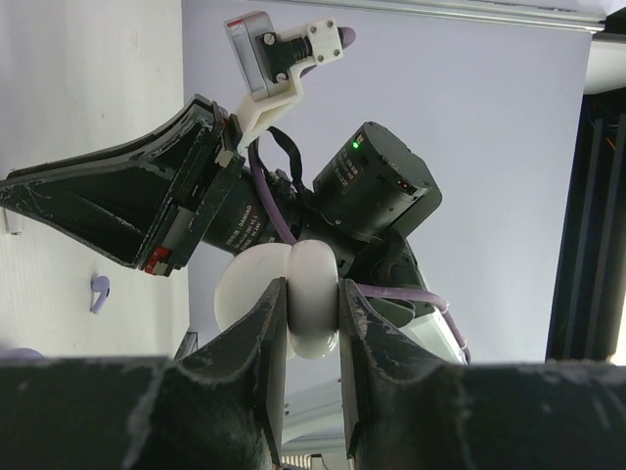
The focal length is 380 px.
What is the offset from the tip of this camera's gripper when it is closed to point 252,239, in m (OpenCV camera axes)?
(-0.039, -0.016, 0.092)

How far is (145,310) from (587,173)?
256.0cm

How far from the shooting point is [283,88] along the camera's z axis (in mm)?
207

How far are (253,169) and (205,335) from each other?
731 mm

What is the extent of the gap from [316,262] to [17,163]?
0.681 feet

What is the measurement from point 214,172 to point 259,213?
3.9 centimetres

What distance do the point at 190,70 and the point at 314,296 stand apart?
0.776 m

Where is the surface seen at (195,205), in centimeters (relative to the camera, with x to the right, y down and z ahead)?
(-7.1, -1.7, 21.8)

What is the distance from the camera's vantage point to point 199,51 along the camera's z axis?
2.536 feet

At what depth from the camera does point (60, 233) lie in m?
0.277

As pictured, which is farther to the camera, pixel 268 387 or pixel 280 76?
pixel 280 76

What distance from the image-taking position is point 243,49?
19.3cm

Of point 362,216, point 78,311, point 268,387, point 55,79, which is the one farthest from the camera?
point 78,311

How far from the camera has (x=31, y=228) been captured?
9.55 inches

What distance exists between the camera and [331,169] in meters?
0.238

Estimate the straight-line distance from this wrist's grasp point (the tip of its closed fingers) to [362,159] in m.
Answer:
0.099

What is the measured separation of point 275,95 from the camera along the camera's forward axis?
207mm

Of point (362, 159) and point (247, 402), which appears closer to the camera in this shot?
point (247, 402)

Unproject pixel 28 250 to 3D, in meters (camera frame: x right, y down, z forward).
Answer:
(-0.184, 0.010, 0.239)

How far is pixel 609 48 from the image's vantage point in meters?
1.344

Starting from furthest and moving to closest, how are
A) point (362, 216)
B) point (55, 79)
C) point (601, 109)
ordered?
1. point (601, 109)
2. point (55, 79)
3. point (362, 216)

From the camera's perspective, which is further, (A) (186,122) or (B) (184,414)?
(A) (186,122)

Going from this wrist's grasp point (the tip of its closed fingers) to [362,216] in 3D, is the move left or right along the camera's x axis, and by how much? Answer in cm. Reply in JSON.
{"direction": "right", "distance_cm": 2.9}

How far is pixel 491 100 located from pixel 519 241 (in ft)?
1.141

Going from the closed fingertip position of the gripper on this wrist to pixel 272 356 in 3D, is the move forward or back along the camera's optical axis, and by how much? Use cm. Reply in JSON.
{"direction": "back", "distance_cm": 5.6}

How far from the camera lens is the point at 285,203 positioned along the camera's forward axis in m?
0.248

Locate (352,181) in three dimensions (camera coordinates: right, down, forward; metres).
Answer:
(0.020, -0.031, 0.228)
